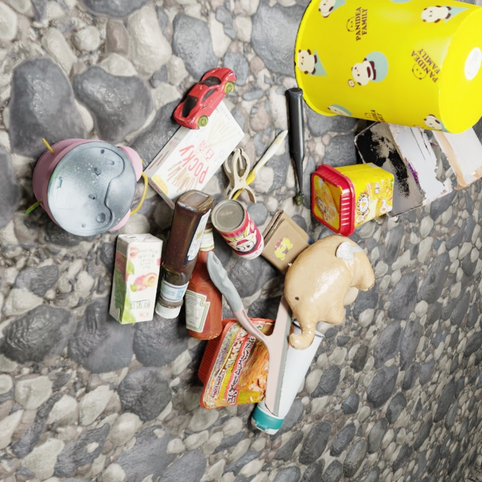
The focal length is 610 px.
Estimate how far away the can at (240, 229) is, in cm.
96.1
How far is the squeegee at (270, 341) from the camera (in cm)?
96.9
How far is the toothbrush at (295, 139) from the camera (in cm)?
104.6
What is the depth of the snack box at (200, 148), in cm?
88.2
